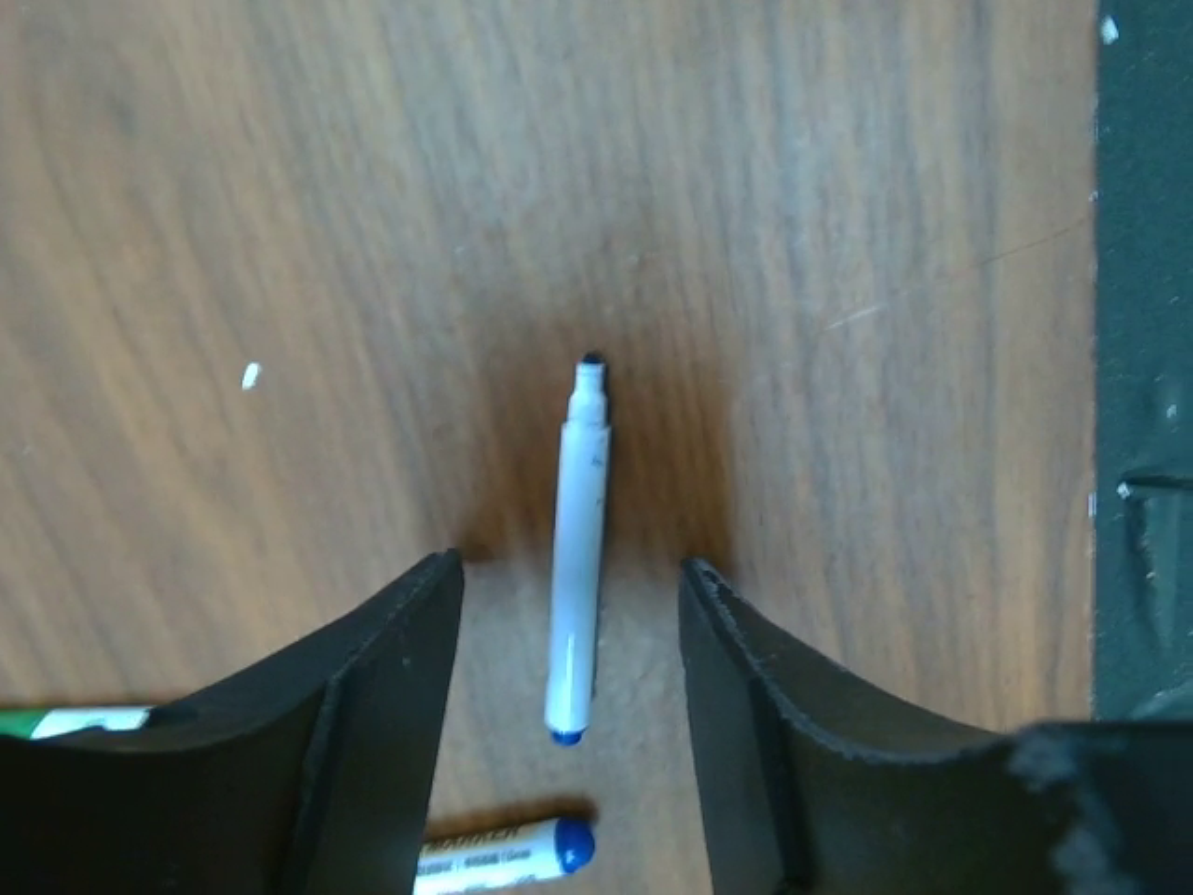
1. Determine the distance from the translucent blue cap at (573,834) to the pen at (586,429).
3.8 in
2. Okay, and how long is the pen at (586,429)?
3.3 in
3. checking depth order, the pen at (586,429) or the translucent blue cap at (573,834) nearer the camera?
the pen
